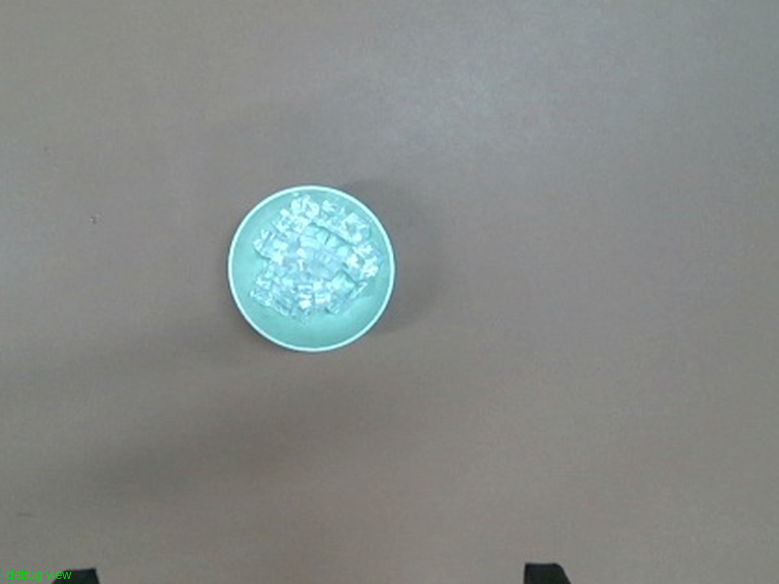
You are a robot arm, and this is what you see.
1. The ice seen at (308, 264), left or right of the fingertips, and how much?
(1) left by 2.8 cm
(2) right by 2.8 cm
1
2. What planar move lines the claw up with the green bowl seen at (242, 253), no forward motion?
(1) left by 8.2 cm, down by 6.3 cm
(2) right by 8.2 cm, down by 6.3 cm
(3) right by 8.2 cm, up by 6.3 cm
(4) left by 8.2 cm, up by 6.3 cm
4
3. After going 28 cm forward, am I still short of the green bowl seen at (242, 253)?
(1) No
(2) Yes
2
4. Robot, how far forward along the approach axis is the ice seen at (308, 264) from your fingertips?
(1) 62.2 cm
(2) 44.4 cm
2
